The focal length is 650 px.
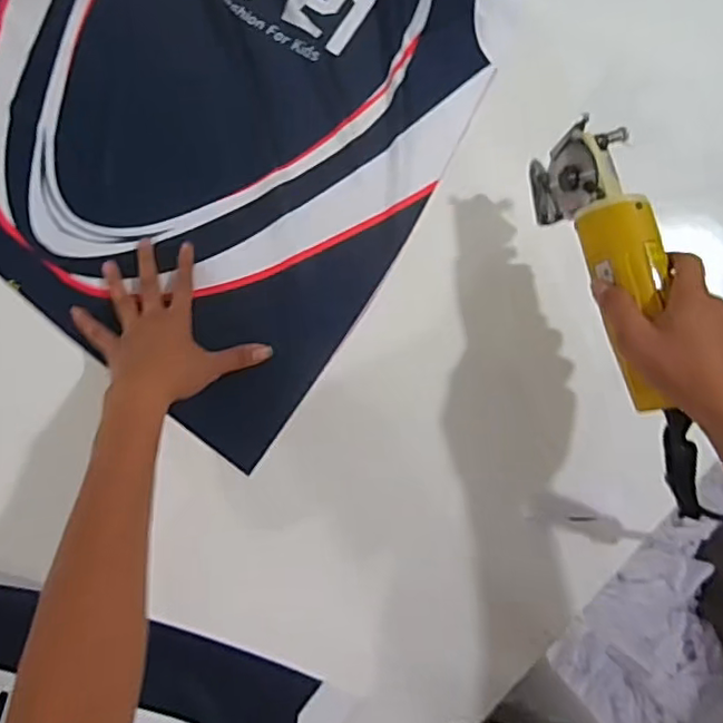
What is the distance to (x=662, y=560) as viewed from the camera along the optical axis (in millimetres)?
1481

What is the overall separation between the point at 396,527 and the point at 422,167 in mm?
354

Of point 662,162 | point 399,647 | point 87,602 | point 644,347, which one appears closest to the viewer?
point 87,602

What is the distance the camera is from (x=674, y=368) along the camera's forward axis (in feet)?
1.622

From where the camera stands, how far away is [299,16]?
2.202ft

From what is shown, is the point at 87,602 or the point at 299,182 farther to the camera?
the point at 299,182

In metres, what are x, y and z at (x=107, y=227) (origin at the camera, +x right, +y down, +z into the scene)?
(-0.263, -0.139, 0.628)

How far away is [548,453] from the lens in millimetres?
656

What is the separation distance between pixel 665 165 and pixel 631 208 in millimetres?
257

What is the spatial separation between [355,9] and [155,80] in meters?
0.243

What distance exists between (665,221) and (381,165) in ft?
1.103

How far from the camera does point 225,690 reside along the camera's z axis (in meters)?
0.596

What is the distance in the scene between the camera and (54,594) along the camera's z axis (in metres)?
0.444

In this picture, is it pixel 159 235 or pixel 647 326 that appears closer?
pixel 647 326

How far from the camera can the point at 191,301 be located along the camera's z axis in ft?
1.992

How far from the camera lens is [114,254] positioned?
2.040ft

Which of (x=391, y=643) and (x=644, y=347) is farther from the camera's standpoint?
(x=391, y=643)

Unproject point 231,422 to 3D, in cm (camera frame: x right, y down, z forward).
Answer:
(-12.6, 5.1, 62.1)

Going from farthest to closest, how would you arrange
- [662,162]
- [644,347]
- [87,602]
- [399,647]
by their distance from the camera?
[662,162], [399,647], [644,347], [87,602]

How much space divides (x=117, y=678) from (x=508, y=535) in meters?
0.348

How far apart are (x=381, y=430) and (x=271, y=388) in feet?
0.368

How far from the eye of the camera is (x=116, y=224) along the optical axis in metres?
0.631

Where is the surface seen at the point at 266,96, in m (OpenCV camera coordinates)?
(-0.106, -0.295, 0.665)
